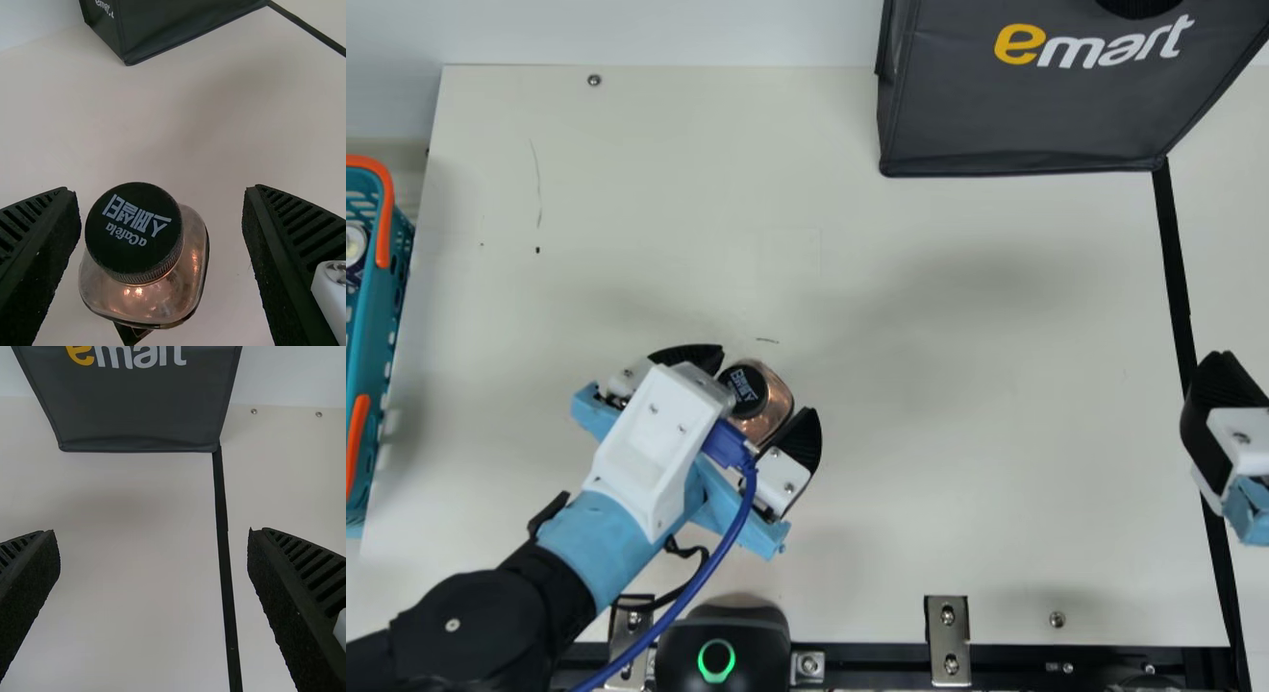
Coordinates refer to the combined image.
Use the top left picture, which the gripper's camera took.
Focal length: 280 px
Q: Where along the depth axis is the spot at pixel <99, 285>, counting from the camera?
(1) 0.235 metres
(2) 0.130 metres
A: (2) 0.130 metres
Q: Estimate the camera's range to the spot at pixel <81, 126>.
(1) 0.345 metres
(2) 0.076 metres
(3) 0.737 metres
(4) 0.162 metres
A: (1) 0.345 metres
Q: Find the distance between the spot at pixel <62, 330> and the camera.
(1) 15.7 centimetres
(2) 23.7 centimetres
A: (2) 23.7 centimetres
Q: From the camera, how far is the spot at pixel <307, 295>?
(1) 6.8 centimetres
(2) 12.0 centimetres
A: (1) 6.8 centimetres
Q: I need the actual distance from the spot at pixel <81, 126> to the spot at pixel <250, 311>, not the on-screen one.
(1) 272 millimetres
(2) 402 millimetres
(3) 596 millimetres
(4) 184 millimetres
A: (1) 272 millimetres
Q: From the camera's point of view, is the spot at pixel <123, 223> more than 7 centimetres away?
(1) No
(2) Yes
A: (2) Yes
